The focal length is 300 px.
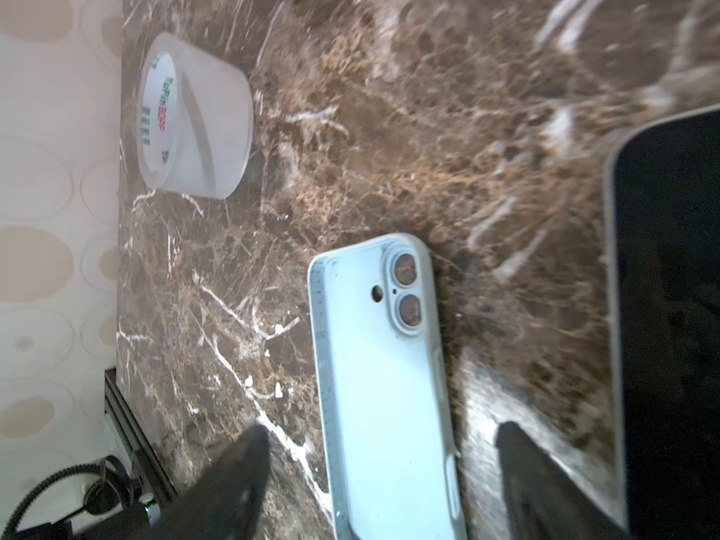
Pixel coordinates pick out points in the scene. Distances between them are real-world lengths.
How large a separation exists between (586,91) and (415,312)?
97mm

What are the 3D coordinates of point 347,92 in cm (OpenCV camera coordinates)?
(-0.6, -8.8, 16.2)

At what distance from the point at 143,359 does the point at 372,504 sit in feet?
1.269

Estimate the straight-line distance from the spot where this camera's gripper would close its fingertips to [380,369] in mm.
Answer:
54

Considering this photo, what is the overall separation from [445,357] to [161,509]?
39.5cm

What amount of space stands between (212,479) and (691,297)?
0.126 metres

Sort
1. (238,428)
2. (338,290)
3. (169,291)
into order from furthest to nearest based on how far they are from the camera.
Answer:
(169,291)
(238,428)
(338,290)

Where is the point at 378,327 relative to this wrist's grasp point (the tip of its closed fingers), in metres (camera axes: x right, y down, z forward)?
(0.002, -0.024, 0.054)

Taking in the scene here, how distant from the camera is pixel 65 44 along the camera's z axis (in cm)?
46.2

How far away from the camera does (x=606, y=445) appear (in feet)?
0.295

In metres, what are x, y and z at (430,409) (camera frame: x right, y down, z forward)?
(0.031, 0.057, 0.131)

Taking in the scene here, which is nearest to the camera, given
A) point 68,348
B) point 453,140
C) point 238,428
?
point 453,140

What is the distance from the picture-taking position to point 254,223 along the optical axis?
22.5 centimetres

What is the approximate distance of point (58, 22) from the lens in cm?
45.3

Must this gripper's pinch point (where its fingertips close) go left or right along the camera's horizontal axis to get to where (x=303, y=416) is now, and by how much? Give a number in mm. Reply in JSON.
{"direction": "left", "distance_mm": 42}

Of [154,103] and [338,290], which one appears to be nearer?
[338,290]

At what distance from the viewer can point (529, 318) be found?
0.341 feet

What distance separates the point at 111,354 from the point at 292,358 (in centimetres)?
54.8

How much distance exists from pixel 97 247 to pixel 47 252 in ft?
0.186

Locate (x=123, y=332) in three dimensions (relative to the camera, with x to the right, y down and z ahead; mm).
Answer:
(-356, 89, 486)

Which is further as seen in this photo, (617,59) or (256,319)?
(256,319)

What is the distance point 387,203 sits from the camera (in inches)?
5.70

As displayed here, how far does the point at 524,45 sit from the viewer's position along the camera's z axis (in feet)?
0.339

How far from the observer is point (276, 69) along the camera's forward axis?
0.204m

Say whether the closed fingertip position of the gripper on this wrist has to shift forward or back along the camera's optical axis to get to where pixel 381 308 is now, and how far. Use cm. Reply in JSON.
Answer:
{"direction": "forward", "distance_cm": 5.2}

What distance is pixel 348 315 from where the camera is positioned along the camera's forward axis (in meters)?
0.162

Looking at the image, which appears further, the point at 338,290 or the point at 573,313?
the point at 338,290
